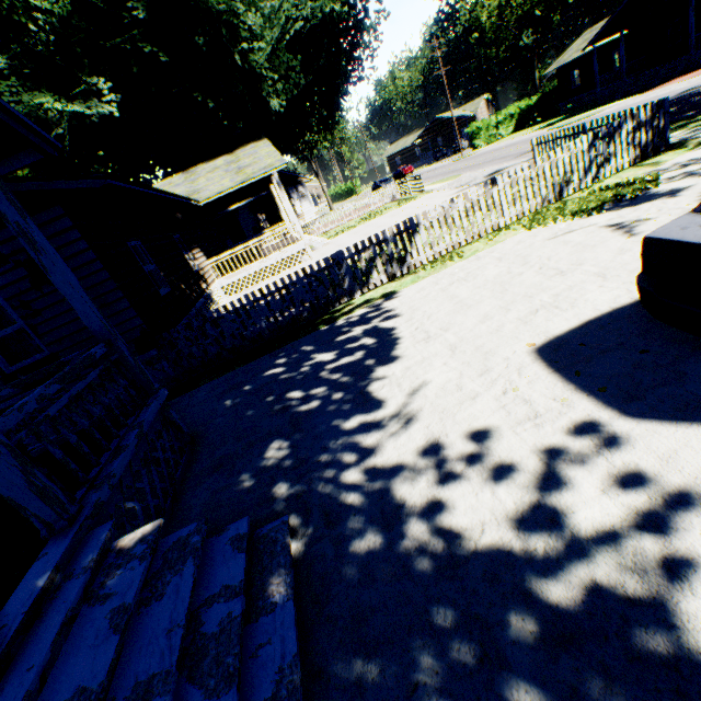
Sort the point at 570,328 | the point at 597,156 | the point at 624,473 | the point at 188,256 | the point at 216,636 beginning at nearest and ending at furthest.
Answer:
1. the point at 216,636
2. the point at 624,473
3. the point at 570,328
4. the point at 597,156
5. the point at 188,256

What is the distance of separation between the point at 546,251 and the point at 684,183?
3247 mm

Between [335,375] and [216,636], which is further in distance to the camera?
[335,375]

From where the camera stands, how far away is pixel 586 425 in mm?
3094

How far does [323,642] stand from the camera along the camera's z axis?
2426mm

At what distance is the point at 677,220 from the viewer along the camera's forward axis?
3189mm

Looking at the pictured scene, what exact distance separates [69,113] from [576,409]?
24199mm

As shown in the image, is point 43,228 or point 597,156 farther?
point 597,156

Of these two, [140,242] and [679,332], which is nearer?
[679,332]

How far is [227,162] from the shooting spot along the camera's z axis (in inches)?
741

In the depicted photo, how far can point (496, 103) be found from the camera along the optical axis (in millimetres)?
74250

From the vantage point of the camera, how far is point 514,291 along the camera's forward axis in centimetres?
591

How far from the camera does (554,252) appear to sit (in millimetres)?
6664

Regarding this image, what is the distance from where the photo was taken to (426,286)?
310 inches

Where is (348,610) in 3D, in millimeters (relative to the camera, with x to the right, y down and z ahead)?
(-12, 1886, 2541)

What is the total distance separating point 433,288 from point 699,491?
5.75 metres

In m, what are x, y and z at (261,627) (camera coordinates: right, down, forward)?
(-0.64, 1.98, 2.51)

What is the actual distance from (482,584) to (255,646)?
1.60 metres

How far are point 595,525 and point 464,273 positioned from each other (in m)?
6.02

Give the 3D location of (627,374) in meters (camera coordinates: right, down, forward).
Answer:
(2.69, 0.23, 3.41)

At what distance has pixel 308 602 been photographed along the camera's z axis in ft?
8.88

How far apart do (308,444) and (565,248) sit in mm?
5984

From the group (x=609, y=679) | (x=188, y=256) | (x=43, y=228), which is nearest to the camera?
(x=609, y=679)
